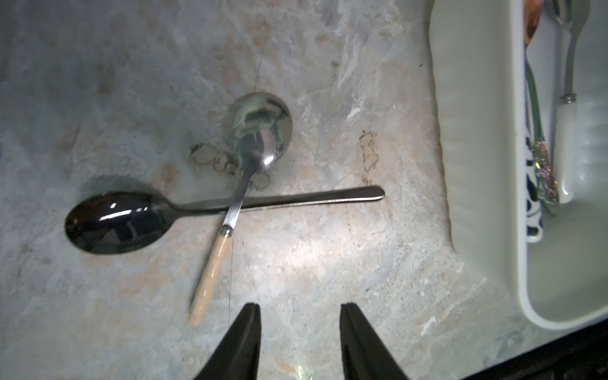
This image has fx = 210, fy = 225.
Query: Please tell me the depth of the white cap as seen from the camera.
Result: I can't find the white cap in this picture.
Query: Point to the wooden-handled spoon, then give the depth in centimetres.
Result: (245, 178), 15.7 cm
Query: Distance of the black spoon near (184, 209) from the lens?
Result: 15.4 cm.
